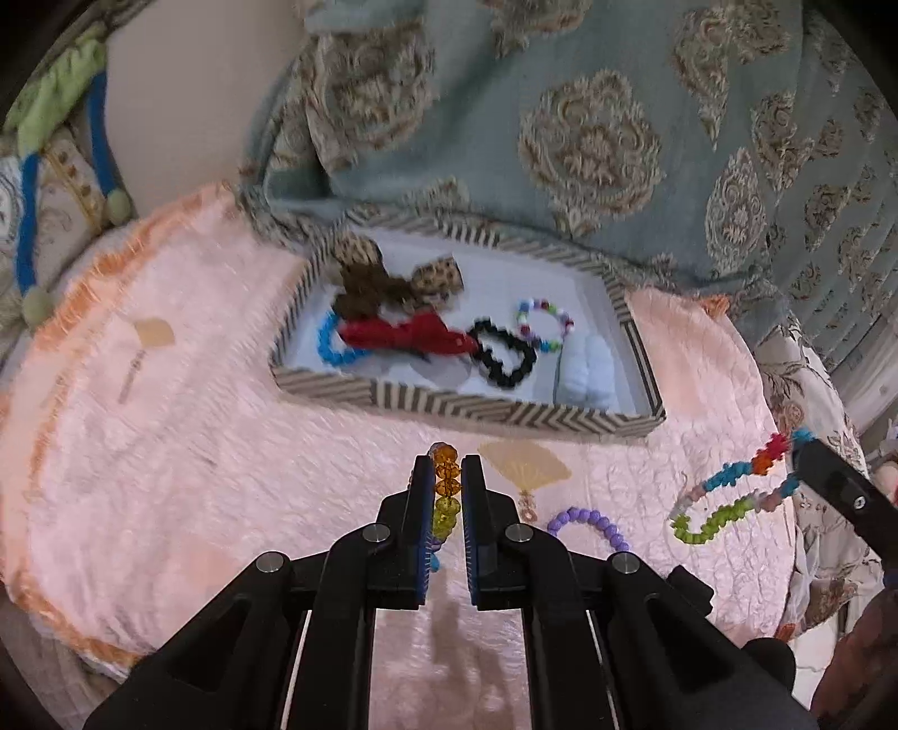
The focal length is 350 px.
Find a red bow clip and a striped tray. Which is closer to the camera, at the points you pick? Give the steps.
Red bow clip: at (425, 333), depth ≈ 27.6 cm
Striped tray: at (297, 381), depth ≈ 23.4 cm
Comparison: 23.4 < 27.6
Answer: striped tray
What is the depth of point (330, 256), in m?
0.325
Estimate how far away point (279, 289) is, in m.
0.311
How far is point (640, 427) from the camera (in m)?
0.268
